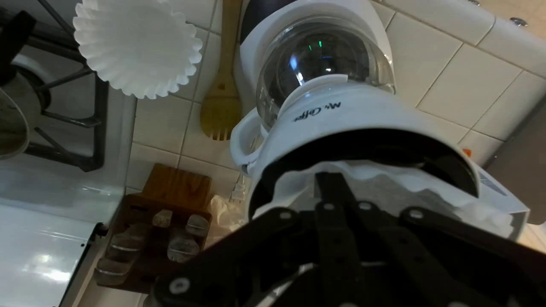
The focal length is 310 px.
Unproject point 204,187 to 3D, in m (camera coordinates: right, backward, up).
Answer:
(-0.127, -0.556, -0.056)

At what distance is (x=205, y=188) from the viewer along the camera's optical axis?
1.823 ft

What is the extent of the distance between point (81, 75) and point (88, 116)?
9.4 cm

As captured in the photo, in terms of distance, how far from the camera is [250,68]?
409 millimetres

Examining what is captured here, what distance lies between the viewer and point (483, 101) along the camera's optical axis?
1.694 feet

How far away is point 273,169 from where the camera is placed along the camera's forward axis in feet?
0.597

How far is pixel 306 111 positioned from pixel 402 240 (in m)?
0.116

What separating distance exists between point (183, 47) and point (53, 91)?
0.239 metres

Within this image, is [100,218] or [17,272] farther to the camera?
[100,218]

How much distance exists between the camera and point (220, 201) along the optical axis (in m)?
0.614

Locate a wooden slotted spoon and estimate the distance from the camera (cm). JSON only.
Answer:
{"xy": [222, 102], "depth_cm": 48.8}

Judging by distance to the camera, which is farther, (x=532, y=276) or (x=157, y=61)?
(x=157, y=61)

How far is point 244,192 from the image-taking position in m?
0.614

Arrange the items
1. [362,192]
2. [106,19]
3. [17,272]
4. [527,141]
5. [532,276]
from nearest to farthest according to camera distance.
[532,276] < [362,192] < [106,19] < [17,272] < [527,141]

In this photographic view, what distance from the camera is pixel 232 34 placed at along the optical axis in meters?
0.421

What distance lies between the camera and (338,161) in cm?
17.5

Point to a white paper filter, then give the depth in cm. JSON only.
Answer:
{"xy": [396, 187], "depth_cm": 15.6}

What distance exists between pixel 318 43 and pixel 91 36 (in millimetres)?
280

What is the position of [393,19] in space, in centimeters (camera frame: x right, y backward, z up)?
(16.1, -42.6, 18.6)
